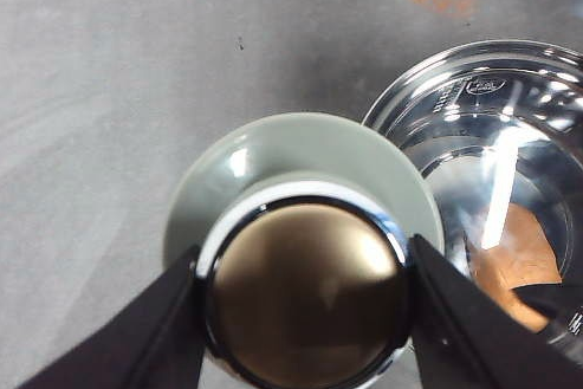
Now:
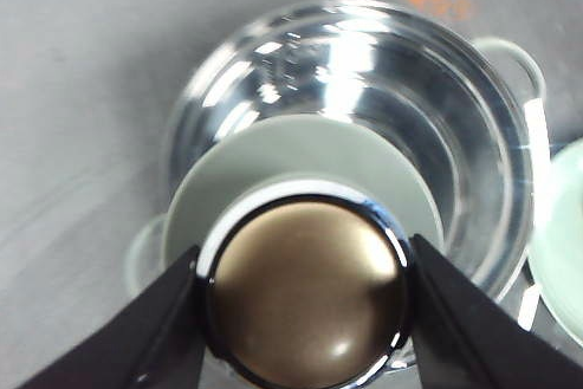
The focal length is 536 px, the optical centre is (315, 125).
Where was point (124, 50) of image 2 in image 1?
[303, 51]
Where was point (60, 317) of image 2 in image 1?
hidden
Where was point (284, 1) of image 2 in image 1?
[459, 35]
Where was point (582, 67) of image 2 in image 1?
out of view
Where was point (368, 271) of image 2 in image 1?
moved
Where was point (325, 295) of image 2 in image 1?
moved
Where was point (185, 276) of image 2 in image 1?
on the gripper
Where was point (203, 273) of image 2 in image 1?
on the gripper
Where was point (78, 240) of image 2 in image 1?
hidden
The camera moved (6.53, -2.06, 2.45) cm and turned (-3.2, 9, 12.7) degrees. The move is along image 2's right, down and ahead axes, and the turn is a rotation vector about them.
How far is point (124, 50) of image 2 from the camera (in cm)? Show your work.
Same point in image 1: (303, 51)
Lens distortion: small
Without the rotation = (303, 51) rotated by (3.2, -9, -12.7) degrees = (198, 33)
Parallax in x = 198 - 124 = 74 px
Pixels from centre = 198 - 315 = -117 px
Depth = (focal length · move right - pixels from centre · move ahead) / parallax = (536 · 6.53 - (-117) · 2.45) / 74 = (3500.08 - (-286.65)) / 74 = 3786.73 / 74 = 51.2 cm
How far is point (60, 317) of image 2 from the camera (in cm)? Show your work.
Same point in image 1: hidden, so can't triangulate
Depth ≈ 44.6 cm
